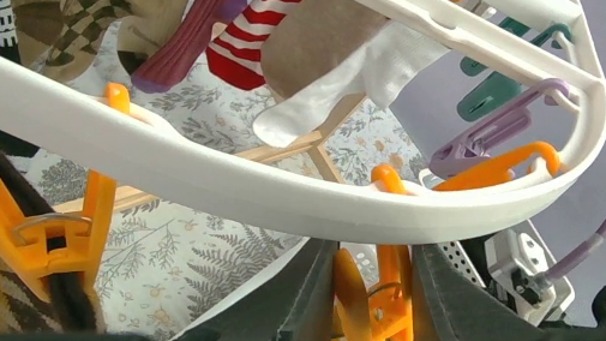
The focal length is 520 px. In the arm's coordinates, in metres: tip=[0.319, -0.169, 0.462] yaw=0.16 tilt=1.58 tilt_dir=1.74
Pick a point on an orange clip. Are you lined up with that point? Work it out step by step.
Orange clip: pixel (375, 304)
Where the gripper would land if lowered straight down: (373, 236)
Error right in the picture ≈ -0.001 m
Error up in the picture ≈ -0.022 m
Picture right, in the arm's axes = (cos(yaw), sin(yaw)) = (cos(0.16), sin(0.16)) = (0.987, 0.159)
Picture up, in the arm's axes = (-sin(yaw), cos(yaw)) = (-0.159, 0.987)
Move = error right · picture right + error up · picture up = -0.001 · (0.987, 0.159) + (-0.022) · (-0.159, 0.987) = (0.003, -0.022) m
Target = tip + move = (0.319, -0.169) + (0.003, -0.022) = (0.322, -0.191) m
Distance to move = √(0.003² + (-0.022)²) = 0.022 m
Lined up (within 0.02 m)? 0.022 ≥ 0.02, so no
